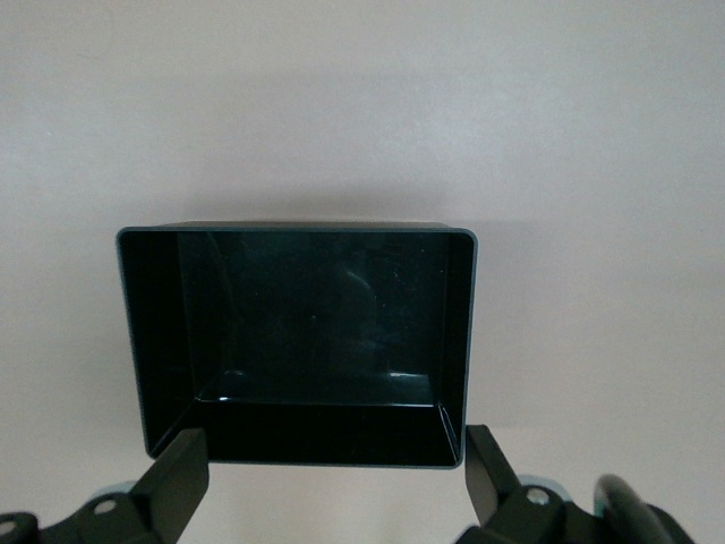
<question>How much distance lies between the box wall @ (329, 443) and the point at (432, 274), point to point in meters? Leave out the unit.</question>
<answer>0.210</answer>
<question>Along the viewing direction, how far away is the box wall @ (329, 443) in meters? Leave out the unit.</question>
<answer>0.457</answer>
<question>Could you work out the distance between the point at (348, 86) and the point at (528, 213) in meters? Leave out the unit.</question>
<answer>0.230</answer>
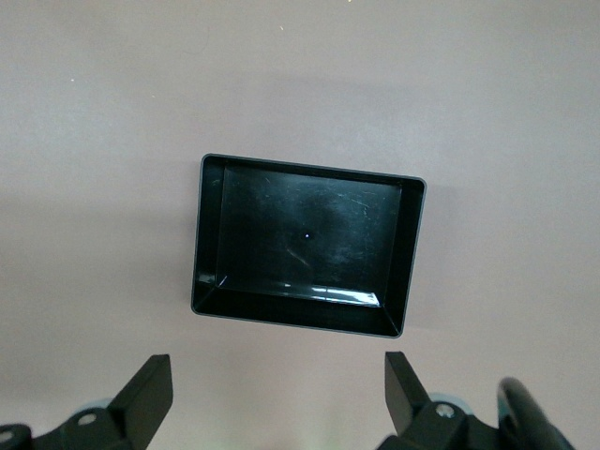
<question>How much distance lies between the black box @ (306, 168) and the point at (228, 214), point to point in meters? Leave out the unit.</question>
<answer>0.162</answer>
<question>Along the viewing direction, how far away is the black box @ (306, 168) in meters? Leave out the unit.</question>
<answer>0.569</answer>
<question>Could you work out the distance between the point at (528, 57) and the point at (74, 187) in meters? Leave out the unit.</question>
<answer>0.788</answer>
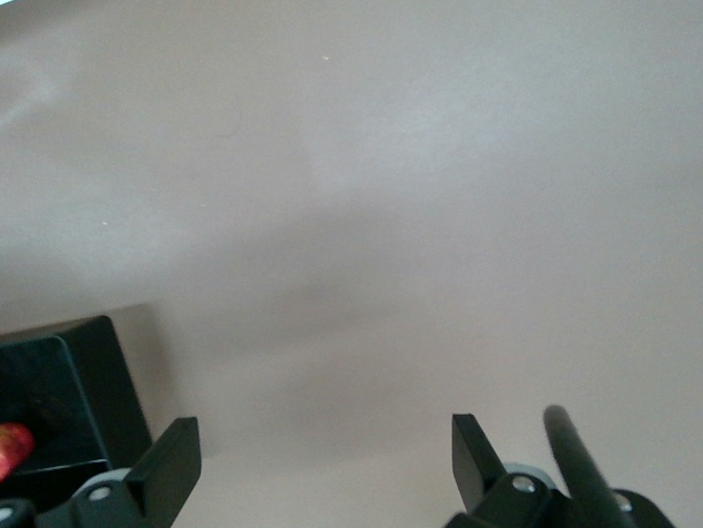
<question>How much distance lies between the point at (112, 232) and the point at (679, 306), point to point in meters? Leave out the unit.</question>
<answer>0.752</answer>
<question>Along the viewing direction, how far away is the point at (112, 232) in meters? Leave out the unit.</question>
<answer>0.580</answer>
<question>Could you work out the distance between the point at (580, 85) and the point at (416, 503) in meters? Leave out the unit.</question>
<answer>0.605</answer>
